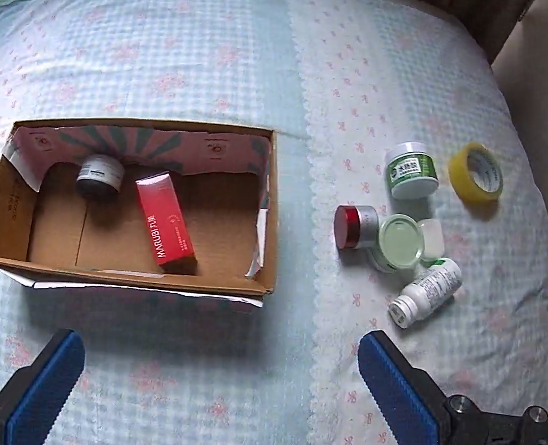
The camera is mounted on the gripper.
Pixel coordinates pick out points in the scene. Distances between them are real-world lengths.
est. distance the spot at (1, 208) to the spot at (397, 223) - 47.5 cm
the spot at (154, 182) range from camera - 35.0 cm
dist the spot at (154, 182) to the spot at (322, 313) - 24.8 cm
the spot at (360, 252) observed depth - 40.9 cm
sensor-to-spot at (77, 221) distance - 35.8 cm
